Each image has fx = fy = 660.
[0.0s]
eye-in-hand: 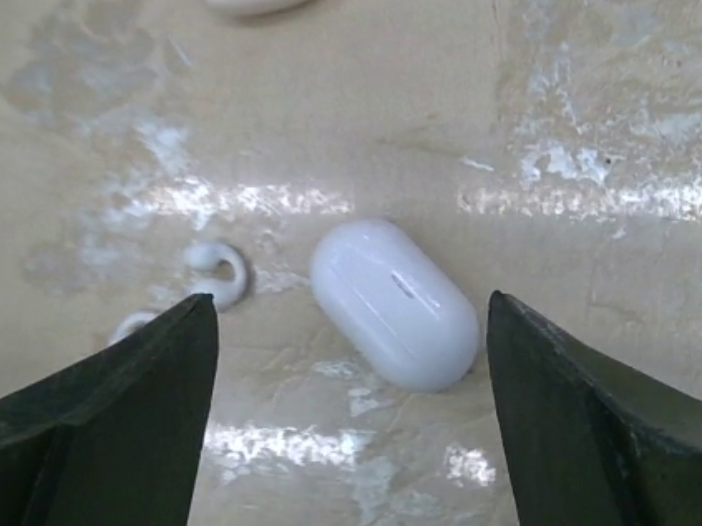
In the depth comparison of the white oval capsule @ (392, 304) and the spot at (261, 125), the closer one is the white oval capsule @ (392, 304).
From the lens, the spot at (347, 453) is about 24.5 centimeters away.
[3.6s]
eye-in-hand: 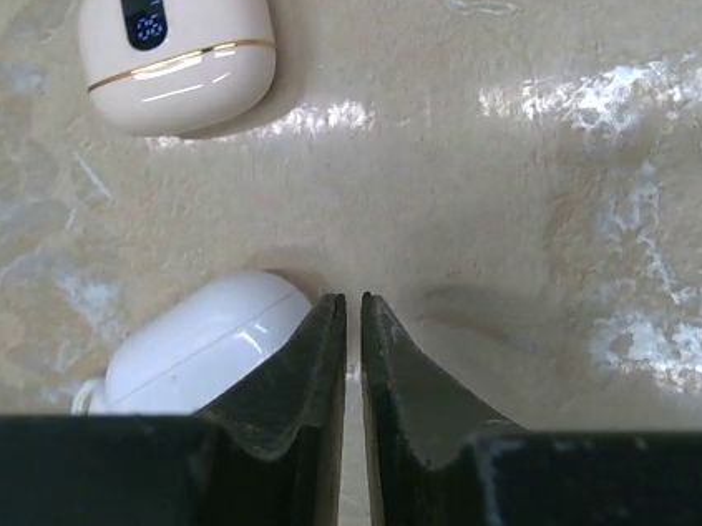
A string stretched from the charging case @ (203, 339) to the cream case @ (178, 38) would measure 7.5 centimeters.
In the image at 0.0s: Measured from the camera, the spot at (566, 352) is 10.4 centimeters away.
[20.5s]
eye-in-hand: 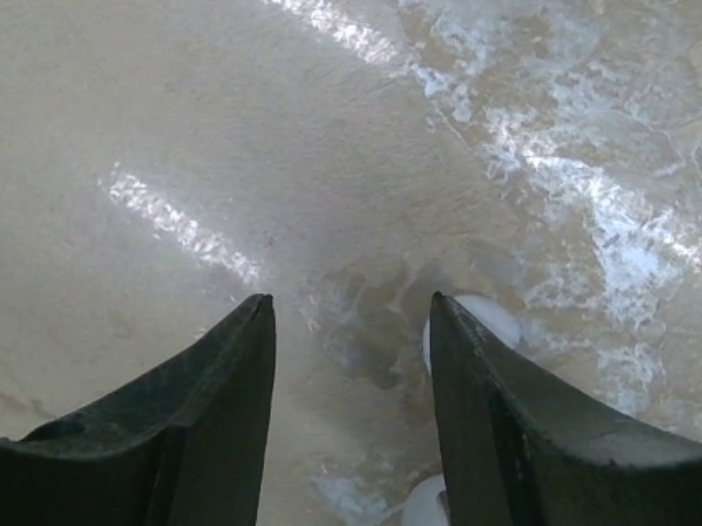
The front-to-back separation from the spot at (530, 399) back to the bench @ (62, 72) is 10.7 centimeters.
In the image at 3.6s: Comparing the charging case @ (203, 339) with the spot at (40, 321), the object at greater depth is the spot at (40, 321).
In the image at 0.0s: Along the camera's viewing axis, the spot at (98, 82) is 28.3 centimeters out.
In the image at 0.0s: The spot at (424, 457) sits 23.7 centimeters from the camera.
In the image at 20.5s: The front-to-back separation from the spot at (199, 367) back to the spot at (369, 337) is 8.5 centimeters.
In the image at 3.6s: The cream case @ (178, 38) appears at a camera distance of 15.6 centimeters.
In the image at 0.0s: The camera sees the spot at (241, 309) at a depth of 26.0 centimeters.
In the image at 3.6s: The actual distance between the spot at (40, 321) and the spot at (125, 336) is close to 3.3 centimeters.
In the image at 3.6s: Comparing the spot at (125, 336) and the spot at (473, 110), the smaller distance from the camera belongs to the spot at (473, 110).
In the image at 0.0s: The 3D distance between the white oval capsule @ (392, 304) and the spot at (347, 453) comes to 6.5 centimeters.
